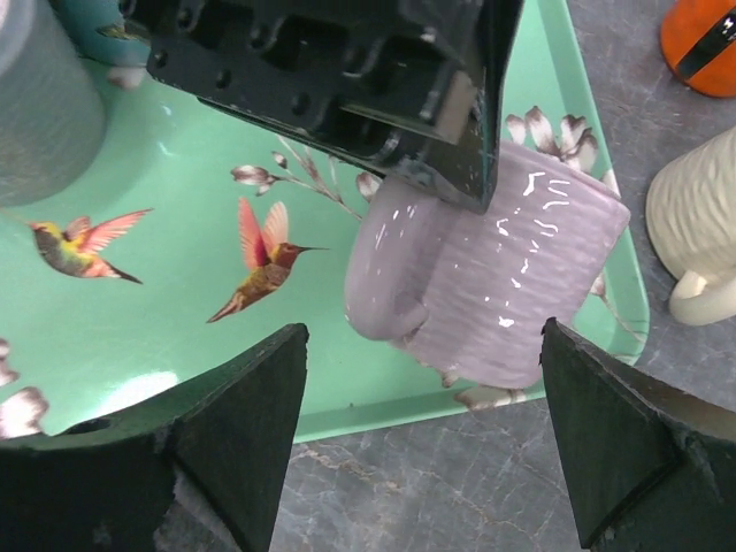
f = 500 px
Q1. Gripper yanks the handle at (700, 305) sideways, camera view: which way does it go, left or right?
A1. left

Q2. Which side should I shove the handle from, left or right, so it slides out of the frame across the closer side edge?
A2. left

